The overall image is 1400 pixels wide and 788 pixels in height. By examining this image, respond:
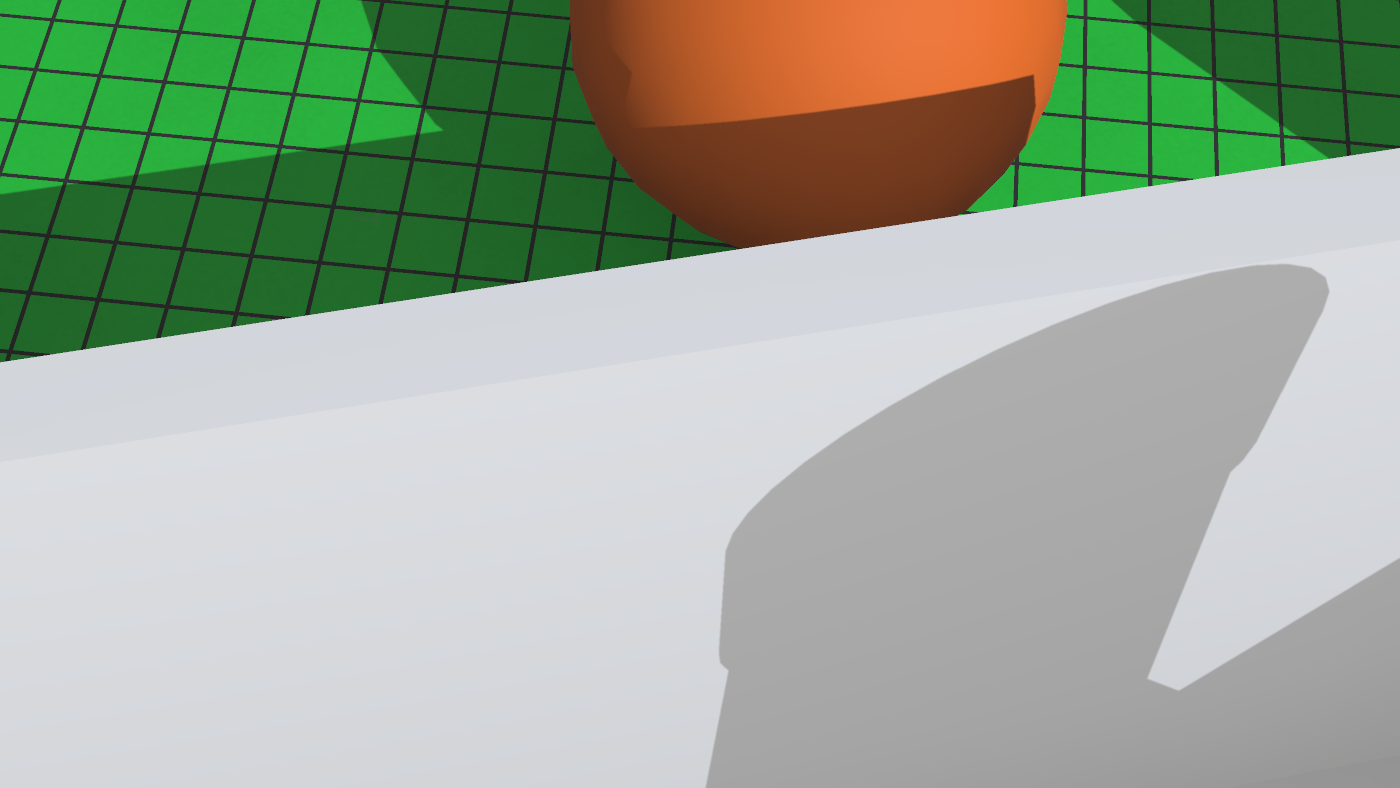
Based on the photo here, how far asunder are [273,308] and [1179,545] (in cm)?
14.3

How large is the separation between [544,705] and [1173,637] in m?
0.062

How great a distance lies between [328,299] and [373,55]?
0.043m

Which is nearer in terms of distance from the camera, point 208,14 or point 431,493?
point 431,493

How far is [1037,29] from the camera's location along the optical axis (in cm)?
25.3

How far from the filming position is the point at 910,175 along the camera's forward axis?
0.252m

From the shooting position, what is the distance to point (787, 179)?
0.821 feet

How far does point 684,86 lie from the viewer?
0.811 feet

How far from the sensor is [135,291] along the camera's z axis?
0.927 feet

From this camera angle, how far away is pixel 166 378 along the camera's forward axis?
0.136 metres

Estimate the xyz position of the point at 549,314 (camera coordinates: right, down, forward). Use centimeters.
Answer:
(-1.0, -0.5, 13.9)

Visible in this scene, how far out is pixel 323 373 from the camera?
136mm

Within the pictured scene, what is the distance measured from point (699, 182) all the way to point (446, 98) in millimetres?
60

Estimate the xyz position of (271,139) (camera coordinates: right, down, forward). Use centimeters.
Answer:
(-6.1, -3.6, 29.6)

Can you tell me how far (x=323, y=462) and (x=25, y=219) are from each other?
0.542ft

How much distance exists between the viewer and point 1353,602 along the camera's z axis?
0.202 m

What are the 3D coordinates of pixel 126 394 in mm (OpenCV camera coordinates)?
(-37, 0, 135)

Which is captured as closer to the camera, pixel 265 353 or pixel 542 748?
pixel 265 353

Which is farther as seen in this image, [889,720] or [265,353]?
[889,720]

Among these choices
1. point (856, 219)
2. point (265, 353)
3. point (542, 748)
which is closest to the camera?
point (265, 353)

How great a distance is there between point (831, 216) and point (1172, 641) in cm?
7.7

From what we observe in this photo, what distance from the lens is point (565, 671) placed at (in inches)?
7.03

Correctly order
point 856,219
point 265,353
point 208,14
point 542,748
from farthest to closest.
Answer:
1. point 208,14
2. point 856,219
3. point 542,748
4. point 265,353
